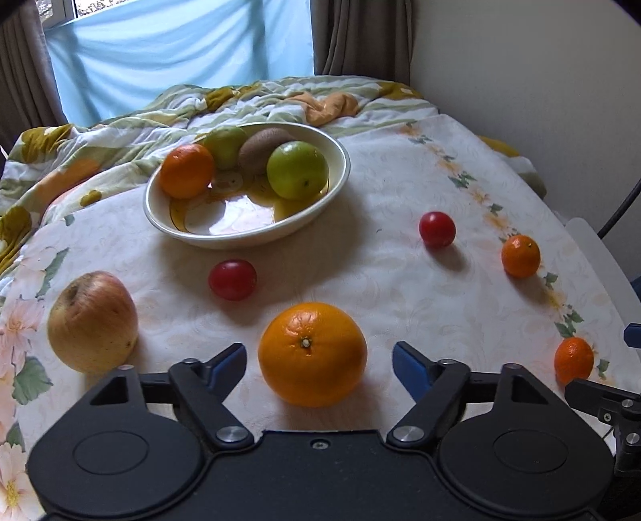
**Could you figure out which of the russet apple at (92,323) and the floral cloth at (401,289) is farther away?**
floral cloth

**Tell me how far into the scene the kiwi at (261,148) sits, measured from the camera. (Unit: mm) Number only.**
257

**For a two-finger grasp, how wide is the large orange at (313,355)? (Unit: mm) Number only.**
53

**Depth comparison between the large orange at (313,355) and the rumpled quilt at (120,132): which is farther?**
rumpled quilt

